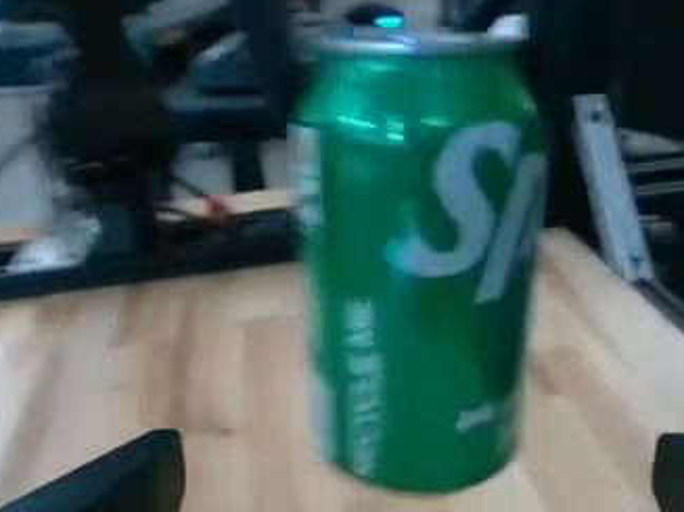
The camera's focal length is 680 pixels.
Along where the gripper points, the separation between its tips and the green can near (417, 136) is 5.8 centimetres.
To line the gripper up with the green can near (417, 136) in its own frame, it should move 0.2 centimetres to the right and 4.7 centimetres up.
